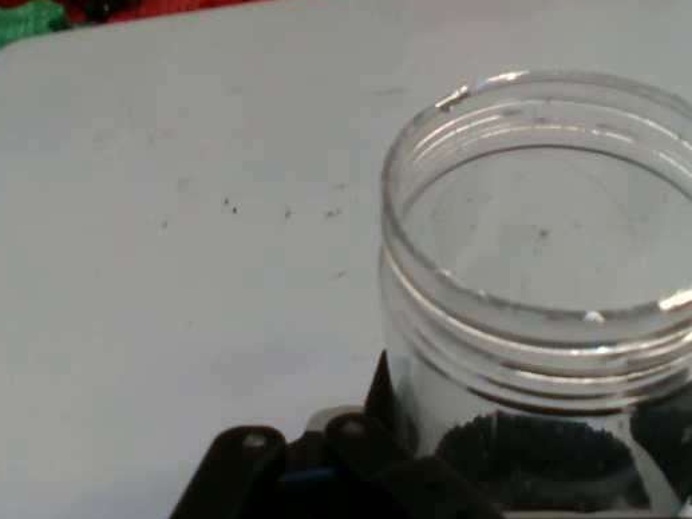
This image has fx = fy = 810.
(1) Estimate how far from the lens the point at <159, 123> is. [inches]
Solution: Approx. 21.4 inches
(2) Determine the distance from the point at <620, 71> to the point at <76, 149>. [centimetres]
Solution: Approx. 35.2 centimetres
